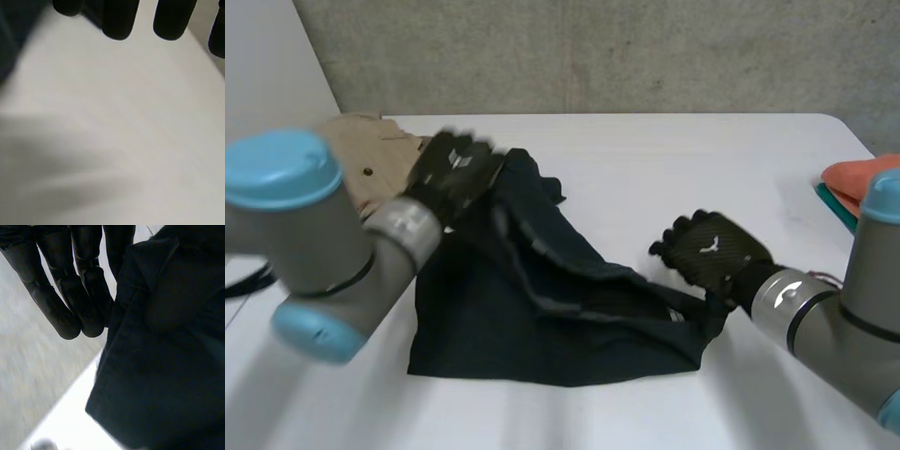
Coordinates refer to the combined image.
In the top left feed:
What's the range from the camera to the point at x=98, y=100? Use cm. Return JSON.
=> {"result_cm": 34.1}
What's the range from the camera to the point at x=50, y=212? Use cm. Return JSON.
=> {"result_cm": 22.3}
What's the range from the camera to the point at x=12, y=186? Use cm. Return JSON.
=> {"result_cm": 21.4}
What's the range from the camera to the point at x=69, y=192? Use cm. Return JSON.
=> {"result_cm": 24.5}
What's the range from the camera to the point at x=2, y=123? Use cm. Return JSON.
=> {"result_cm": 23.9}
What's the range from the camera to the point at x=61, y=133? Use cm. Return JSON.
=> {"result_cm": 27.7}
